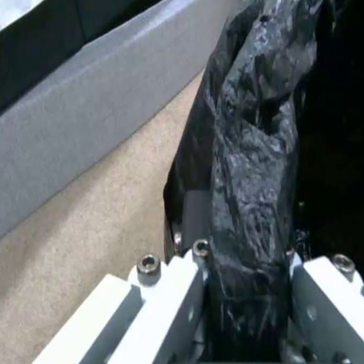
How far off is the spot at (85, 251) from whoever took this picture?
524 millimeters.
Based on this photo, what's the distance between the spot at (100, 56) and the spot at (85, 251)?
278 millimeters.
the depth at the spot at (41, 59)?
447 millimeters.
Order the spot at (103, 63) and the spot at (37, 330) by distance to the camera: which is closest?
The spot at (37, 330).
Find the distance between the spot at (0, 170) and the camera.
471 millimeters.
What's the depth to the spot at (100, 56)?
524 millimeters.
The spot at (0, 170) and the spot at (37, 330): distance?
208 millimeters.
